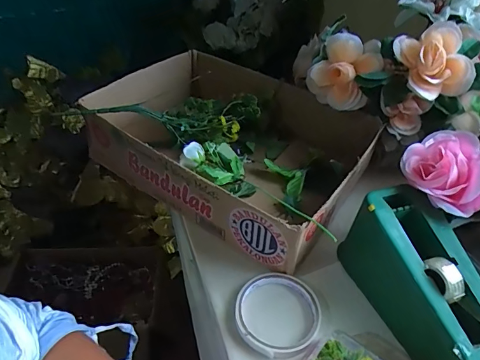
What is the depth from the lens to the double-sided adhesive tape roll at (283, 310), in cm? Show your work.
Edge pixels: (234, 315), (321, 315)
Physical size across the line of sight ≈ 8.9 cm
Apparent size = 321 - 234 = 87 px
Focal length ≈ 380 px
Depth = focal length * physical size / apparent size = 380 * 8.9 / 87 = 38.9 cm
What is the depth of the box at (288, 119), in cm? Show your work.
Edge pixels: (80, 98), (314, 242)
Physical size across the line of sight ≈ 39.4 cm
Apparent size = sqrt((314 - 80)^2 + (242 - 98)^2) = 275 px
Depth = focal length * physical size / apparent size = 380 * 39.4 / 275 = 54.4 cm
